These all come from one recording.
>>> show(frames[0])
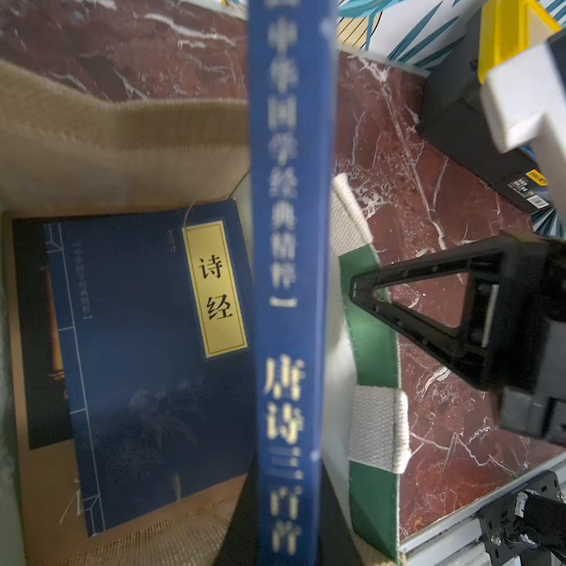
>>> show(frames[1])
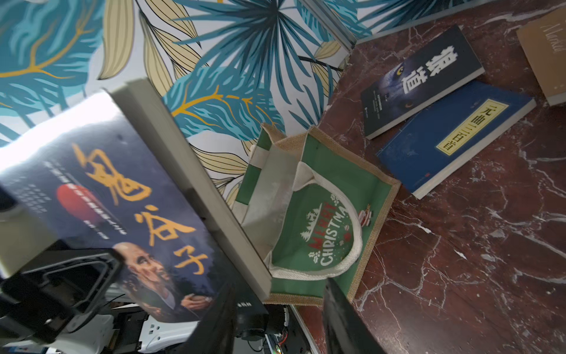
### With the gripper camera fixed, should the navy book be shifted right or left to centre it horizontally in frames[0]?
right

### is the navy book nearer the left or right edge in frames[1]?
right

